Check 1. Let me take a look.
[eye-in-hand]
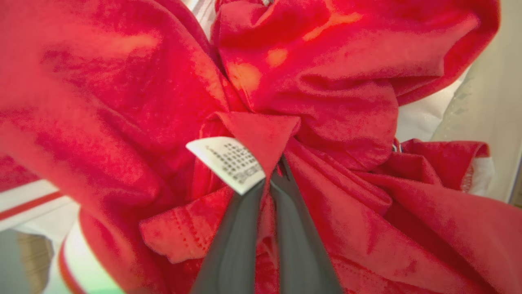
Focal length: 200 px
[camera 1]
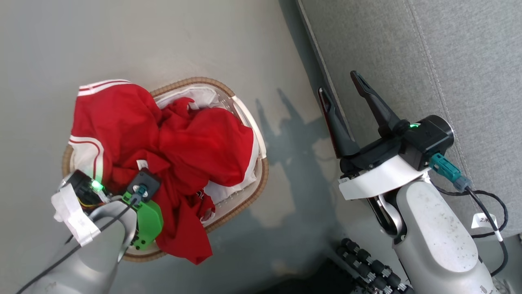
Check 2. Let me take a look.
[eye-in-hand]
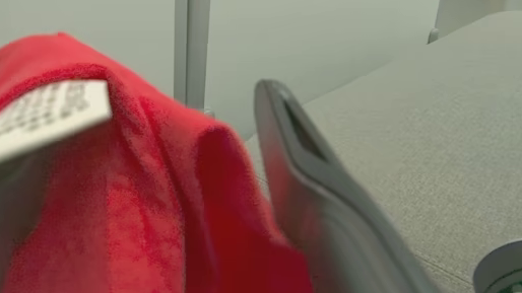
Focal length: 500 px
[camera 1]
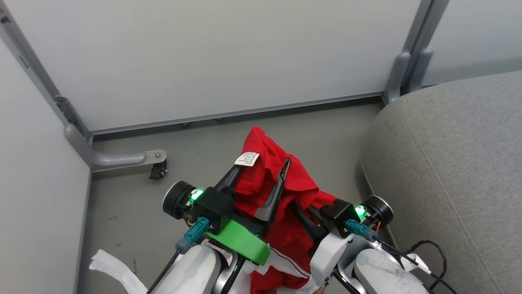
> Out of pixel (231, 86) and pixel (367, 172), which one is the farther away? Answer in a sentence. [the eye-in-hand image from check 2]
The farther one is pixel (231, 86).
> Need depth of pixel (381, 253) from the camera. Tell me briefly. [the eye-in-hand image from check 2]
7.8 centimetres.
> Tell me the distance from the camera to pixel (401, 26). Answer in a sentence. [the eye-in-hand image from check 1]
It's 12.6 centimetres away.
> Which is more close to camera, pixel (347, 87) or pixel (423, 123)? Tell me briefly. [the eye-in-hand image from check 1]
Pixel (347, 87).
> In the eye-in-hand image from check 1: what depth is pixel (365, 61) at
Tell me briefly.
Around 12.2 centimetres.
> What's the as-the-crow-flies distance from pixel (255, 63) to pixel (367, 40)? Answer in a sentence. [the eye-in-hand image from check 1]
My estimate is 7.1 centimetres.
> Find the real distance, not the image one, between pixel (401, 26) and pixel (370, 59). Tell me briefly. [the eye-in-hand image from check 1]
About 3.3 centimetres.
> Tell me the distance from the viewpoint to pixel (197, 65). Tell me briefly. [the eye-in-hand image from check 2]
About 86.1 centimetres from the camera.
